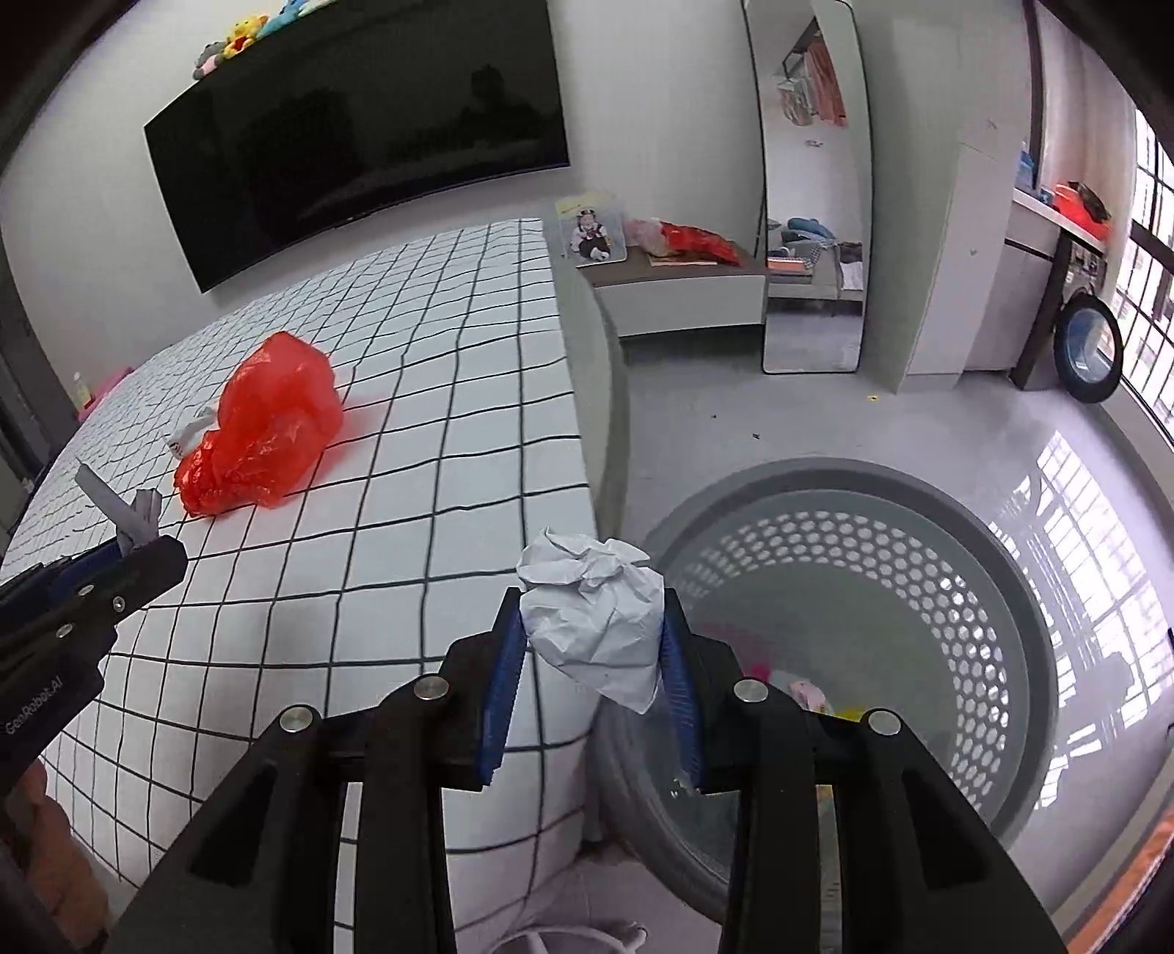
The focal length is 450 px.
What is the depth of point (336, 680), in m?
0.161
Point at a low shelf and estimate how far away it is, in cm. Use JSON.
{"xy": [683, 287], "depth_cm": 123.5}
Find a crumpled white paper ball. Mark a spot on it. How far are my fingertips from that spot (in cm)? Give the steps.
Where the fingertips would meet: at (593, 625), depth ≈ 12.9 cm
Crumpled white paper ball: at (595, 617), depth ≈ 10.5 cm
Forward = object depth − fingertip depth = 10.5 − 12.9 = -2.4 cm
Right of the fingertips ≈ 0.0 cm
Down from the fingertips ≈ -0.9 cm
Total distance = √(forward² + right² + down²) = √((-2.4)² + 0.0² + (-0.9)²) = 2.6 cm
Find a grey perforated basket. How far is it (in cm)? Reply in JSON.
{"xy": [910, 544], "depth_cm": 24.5}
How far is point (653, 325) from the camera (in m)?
1.336
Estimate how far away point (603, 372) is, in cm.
28.5
